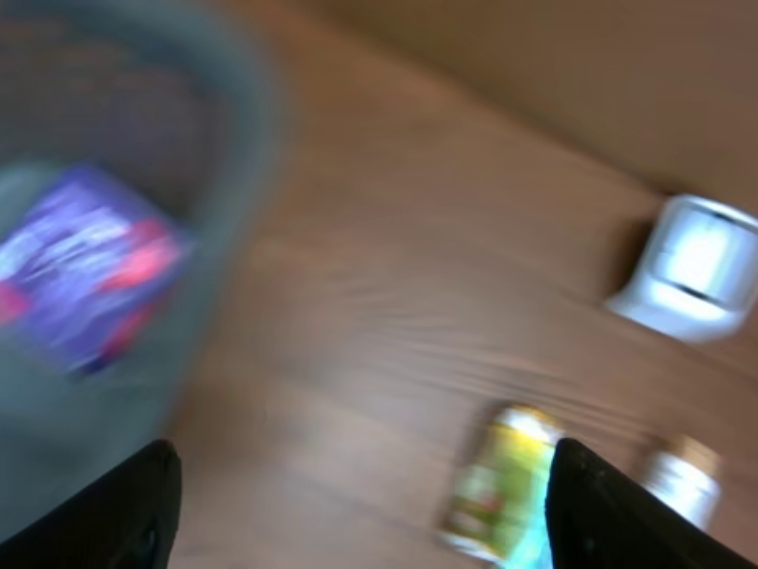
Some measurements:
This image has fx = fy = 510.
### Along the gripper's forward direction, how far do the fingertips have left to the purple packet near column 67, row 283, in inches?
11.2

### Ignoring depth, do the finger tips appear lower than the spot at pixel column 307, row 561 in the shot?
no

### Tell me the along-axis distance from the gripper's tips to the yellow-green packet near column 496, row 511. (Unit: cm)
26.8

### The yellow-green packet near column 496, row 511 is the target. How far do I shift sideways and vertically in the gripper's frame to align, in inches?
right: 5.2 / down: 13.0

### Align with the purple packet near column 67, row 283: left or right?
left

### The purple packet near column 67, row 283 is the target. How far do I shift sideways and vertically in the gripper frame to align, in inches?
left: 8.8 / down: 3.9

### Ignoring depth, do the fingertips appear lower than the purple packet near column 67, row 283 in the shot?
yes

